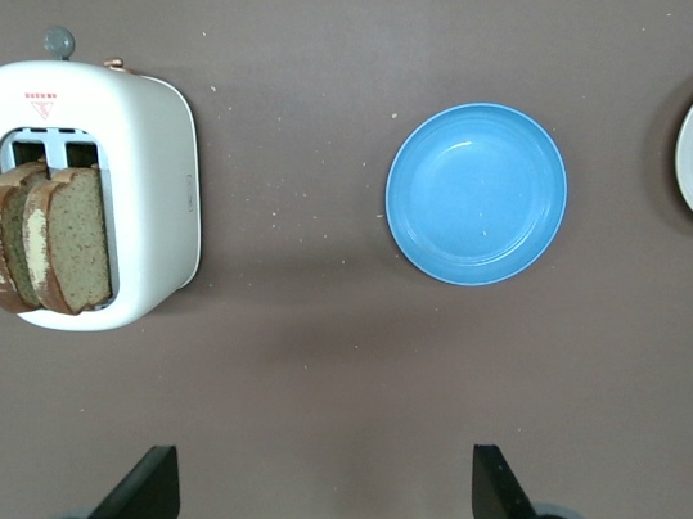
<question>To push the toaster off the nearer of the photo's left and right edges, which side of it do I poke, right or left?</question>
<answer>right</answer>
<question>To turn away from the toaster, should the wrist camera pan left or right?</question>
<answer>right</answer>
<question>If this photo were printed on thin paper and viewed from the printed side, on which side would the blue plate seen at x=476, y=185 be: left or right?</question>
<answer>right</answer>
